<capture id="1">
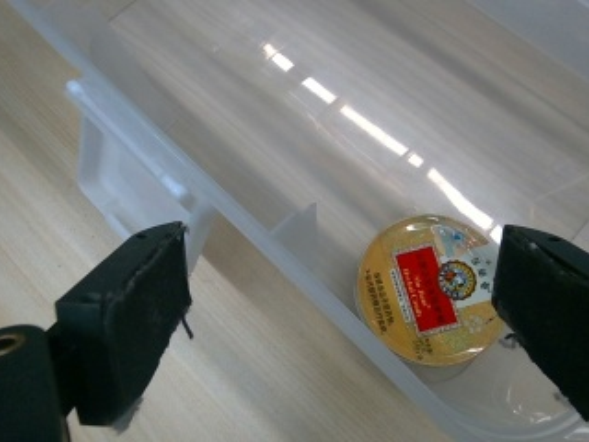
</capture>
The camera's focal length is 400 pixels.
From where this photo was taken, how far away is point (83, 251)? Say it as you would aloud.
Nine inches

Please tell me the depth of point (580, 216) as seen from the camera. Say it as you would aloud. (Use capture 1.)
Eight inches

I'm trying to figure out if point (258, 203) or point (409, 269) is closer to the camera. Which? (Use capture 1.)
Point (409, 269)

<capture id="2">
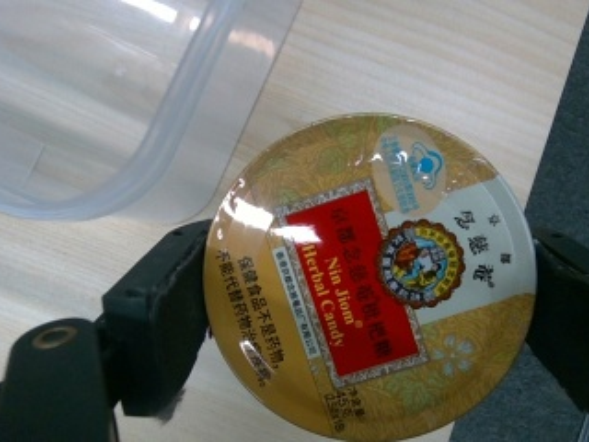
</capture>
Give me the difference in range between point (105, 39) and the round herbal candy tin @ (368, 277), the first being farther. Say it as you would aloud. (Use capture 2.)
Six inches

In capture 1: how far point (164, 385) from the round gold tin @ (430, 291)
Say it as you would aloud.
Six inches

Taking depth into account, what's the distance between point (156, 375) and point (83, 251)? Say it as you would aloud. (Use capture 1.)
Three inches

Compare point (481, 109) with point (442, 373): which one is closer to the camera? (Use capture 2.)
Point (442, 373)

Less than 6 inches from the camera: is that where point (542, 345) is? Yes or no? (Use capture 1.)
Yes

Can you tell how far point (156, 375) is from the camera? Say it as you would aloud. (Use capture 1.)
Eight inches

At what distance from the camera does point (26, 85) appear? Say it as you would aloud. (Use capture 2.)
Nine inches

